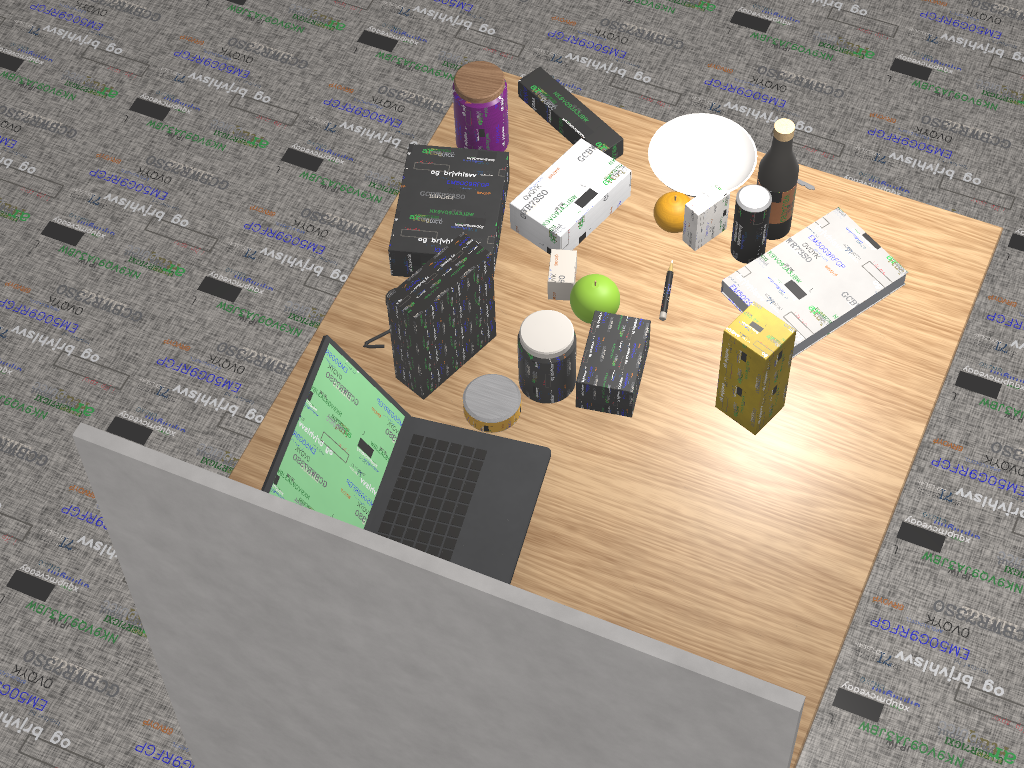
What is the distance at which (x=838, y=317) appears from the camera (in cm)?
305.4

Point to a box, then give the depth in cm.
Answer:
(706, 216), 311.4 cm

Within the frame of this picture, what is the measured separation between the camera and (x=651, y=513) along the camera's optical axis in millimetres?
2909

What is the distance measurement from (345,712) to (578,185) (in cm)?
89.6

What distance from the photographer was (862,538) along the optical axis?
9.446ft

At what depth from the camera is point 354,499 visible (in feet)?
9.432

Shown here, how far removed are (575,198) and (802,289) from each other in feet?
1.223

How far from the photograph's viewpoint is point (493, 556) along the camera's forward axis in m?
2.862

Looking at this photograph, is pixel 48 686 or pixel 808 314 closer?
pixel 808 314

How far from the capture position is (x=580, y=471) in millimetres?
2950

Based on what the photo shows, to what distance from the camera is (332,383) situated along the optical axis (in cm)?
287.2

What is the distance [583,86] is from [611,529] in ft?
5.641

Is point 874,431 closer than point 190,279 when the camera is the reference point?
Yes

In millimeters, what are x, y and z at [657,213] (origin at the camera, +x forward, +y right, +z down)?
(3156, 223, -262)

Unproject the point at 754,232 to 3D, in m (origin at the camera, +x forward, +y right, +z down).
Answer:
(3.082, 0.363, -0.227)

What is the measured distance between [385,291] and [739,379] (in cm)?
58.0

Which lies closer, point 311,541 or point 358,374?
point 311,541

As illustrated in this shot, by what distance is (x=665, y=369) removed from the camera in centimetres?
304.6
